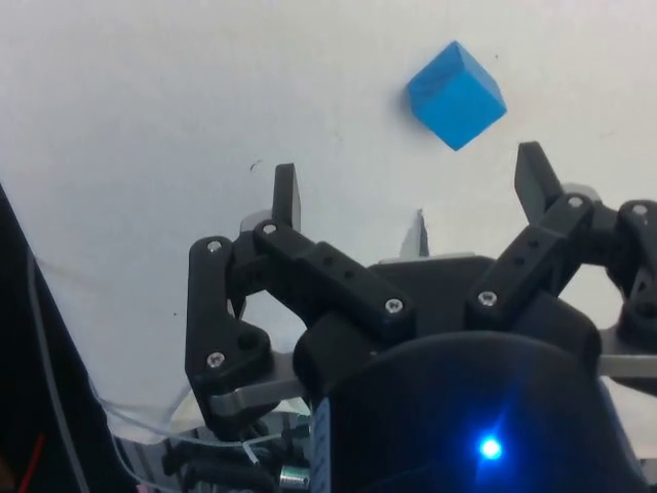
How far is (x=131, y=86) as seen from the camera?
495 millimetres

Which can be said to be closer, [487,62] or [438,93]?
[438,93]

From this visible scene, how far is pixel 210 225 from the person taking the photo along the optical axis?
0.585m

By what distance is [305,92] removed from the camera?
0.498m

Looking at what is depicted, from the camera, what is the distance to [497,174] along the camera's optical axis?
0.547 metres

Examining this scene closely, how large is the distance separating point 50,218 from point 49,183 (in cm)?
4.0

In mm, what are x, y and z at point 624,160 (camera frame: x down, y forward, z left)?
(-83, 538, -251)

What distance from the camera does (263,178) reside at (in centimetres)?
55.0

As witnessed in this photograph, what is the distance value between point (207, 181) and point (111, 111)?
0.096 meters

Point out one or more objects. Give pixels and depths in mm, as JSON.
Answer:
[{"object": "blue cube", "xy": [456, 95], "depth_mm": 443}]

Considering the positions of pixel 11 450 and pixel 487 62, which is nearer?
pixel 487 62

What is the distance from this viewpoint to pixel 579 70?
486 mm

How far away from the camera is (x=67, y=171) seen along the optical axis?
547mm

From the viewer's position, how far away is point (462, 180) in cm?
55.1

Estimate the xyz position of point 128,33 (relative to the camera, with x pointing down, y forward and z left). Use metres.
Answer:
(-0.166, 0.467, 0.150)

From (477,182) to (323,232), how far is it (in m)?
0.148

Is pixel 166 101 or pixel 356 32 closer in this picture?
pixel 356 32

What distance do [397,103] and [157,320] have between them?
1.147ft
